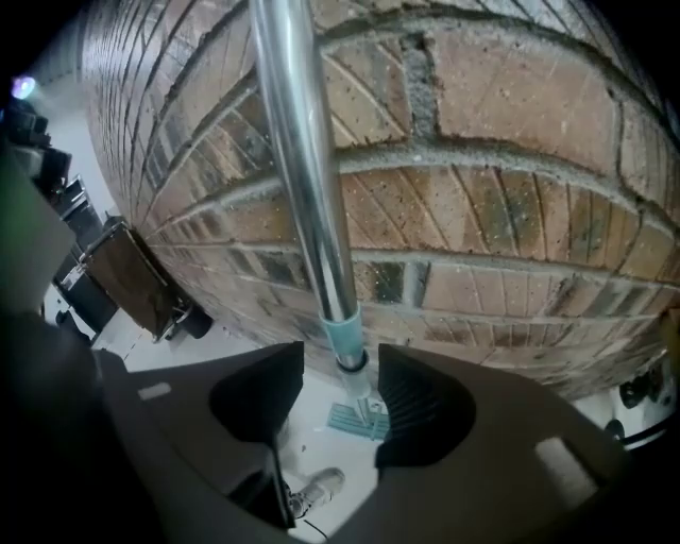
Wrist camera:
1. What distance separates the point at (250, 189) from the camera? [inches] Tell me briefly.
Approximately 4.3 inches.
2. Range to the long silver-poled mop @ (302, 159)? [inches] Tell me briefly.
It's roughly 2.0 inches from the lens.
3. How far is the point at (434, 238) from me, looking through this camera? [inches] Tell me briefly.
Depth: 3.3 inches.
